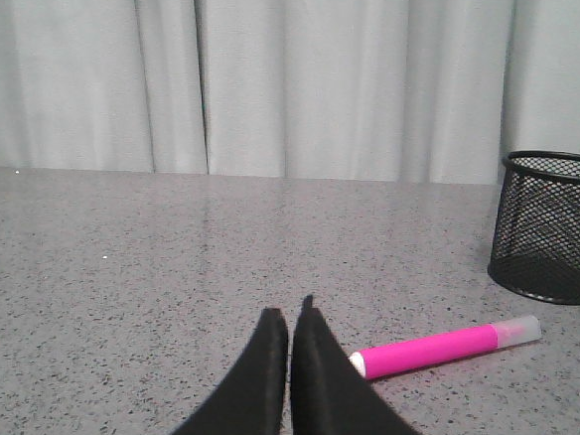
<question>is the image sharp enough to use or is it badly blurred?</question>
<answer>It's sharp enough to use, with the speckled surface texture clearly visible.</answer>
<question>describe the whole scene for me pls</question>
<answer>A bright pink cylindrical object with pale ends, like a marker, lies on a speckled grey surface near the dark gripper tips. A black mesh container is partly cut off at the right edge. Pale curtain-like panels hang across the background.</answer>
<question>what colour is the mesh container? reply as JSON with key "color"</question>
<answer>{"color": "black"}</answer>
<question>which is deeper the point at (218, 95) or the point at (545, 235)</question>
<answer>the point at (218, 95)</answer>
<question>Which of the pen at (440, 348) and the bin at (551, 226) is the camera farther from?</question>
<answer>The bin.</answer>
<question>the depth at the point at (187, 275)? Give it in m. Roughly is fine.</question>
<answer>The camera is 0.38 m from the point at (187, 275).</answer>
